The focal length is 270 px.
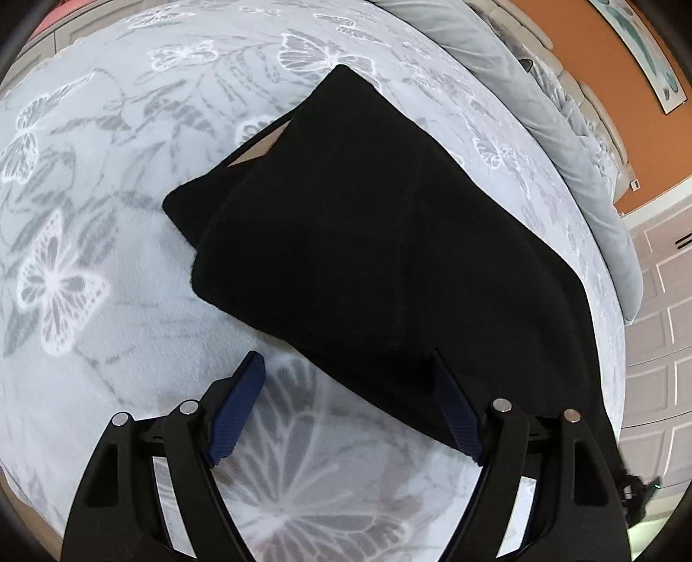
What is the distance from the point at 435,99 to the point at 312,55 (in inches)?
6.90

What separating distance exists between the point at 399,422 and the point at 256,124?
199 millimetres

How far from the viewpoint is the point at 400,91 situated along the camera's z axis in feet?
0.799

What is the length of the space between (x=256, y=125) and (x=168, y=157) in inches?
2.45

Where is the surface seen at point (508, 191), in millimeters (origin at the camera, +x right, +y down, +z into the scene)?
(210, -115, 279)

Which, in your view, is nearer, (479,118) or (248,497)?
(248,497)

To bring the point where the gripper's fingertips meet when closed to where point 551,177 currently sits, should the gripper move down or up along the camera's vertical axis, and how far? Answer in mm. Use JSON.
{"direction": "up", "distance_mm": 295}

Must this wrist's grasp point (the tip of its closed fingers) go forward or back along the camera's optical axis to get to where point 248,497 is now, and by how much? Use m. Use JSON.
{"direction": "back", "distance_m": 0.048}

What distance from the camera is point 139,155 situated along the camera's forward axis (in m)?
0.105

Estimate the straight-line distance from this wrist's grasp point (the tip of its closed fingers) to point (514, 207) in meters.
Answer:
0.281

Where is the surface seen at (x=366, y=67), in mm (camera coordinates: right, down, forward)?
(25, -249, 235)

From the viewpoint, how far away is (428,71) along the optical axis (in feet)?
1.080

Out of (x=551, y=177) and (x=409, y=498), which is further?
(x=551, y=177)

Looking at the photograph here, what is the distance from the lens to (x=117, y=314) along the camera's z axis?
0.275ft

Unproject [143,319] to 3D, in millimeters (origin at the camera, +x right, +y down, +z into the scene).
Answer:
(-86, 16, 89)

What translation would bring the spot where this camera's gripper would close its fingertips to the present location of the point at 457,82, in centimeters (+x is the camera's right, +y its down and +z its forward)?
(23.0, -43.8, 26.0)

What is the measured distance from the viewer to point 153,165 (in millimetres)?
108

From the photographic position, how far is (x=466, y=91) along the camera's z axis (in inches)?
15.21

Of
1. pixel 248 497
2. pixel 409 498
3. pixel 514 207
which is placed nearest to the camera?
pixel 248 497

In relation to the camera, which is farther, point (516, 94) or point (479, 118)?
point (516, 94)

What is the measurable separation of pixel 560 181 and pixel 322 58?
2.410 ft

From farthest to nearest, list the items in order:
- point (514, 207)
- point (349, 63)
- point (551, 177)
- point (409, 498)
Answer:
point (551, 177)
point (514, 207)
point (349, 63)
point (409, 498)

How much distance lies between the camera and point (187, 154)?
11.9 cm

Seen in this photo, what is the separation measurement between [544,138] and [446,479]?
88.6 cm

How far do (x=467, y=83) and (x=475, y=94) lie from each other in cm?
4.7

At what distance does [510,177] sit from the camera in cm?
30.2

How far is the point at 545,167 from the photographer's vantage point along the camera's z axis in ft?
1.607
